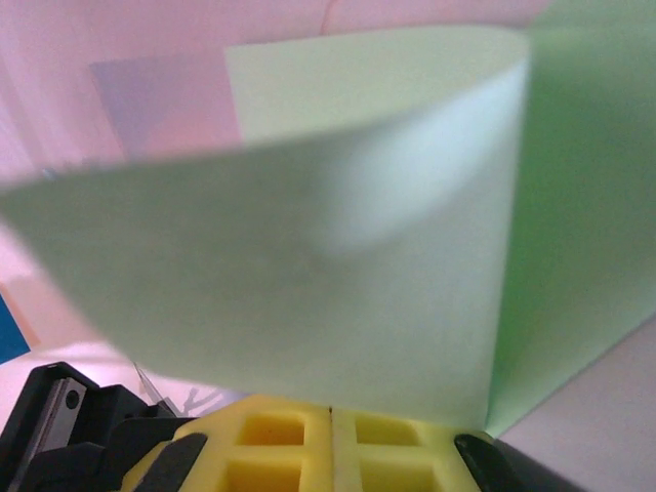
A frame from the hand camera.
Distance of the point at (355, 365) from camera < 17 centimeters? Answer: Yep.
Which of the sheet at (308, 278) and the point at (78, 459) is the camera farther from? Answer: The point at (78, 459).
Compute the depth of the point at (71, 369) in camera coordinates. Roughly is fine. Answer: ~14 centimeters.
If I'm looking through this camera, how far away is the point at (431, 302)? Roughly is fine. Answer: ~7 centimeters.
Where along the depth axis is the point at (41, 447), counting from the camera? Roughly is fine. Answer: ~12 centimeters.
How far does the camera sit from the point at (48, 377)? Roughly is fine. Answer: ~13 centimeters.
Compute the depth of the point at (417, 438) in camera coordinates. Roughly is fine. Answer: ~7 centimeters.
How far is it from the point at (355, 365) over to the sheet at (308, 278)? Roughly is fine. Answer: ~2 centimeters.
